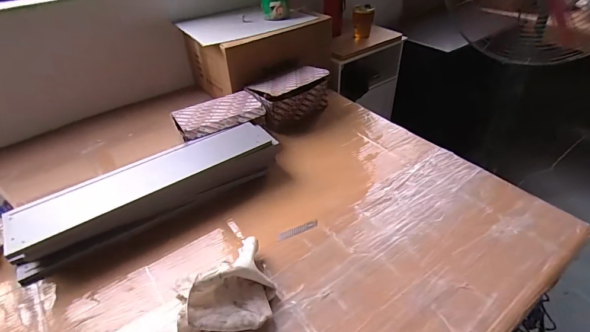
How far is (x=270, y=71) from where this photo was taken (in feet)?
3.761

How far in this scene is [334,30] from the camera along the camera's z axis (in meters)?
1.501

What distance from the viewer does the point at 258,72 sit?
1.125 meters

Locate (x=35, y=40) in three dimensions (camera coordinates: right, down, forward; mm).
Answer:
(-842, -408, 1100)

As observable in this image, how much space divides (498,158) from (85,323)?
1.941 meters

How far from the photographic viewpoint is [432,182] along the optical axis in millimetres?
861

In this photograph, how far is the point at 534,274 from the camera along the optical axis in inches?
25.27

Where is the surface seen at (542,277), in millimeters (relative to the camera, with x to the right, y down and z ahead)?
(468, 210, 643)

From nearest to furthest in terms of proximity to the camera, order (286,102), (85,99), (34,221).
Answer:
(34,221) → (286,102) → (85,99)

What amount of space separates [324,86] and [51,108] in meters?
0.966

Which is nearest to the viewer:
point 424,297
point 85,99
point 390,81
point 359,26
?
point 424,297

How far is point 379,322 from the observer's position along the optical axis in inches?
22.79

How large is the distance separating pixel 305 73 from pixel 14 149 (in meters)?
0.971

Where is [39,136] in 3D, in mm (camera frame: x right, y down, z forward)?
(-895, -105, 1189)

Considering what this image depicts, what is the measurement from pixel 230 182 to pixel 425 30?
57.16 inches

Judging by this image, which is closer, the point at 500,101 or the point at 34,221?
the point at 34,221

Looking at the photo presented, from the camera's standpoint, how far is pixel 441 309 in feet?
1.950

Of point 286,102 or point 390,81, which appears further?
point 390,81

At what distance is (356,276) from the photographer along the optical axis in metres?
0.655

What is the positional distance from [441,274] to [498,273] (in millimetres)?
106

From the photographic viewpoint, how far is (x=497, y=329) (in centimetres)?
56.5

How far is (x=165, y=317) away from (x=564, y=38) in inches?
68.34

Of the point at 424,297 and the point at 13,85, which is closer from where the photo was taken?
the point at 424,297
